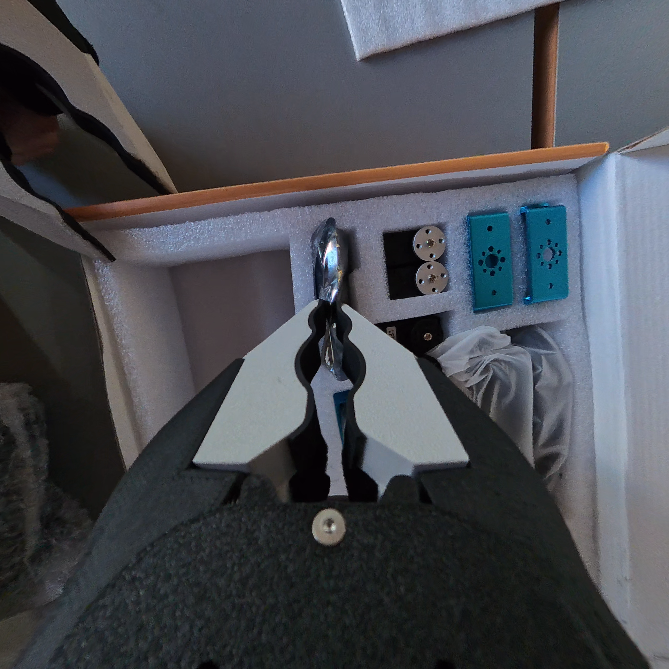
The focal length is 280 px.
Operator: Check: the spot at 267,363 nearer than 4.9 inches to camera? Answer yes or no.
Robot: Yes.
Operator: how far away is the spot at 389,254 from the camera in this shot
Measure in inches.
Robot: Looks like 6.8 inches.
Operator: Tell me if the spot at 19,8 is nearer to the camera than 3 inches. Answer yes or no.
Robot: No.
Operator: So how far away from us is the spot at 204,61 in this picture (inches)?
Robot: Approximately 8.3 inches.
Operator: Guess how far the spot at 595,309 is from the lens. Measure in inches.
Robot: The spot at 595,309 sits about 6.9 inches away.
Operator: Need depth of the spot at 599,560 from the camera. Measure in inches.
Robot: The spot at 599,560 sits about 7.7 inches away.
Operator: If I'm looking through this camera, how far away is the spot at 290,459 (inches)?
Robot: 2.7 inches.
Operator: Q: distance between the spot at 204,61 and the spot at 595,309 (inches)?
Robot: roughly 12.8 inches
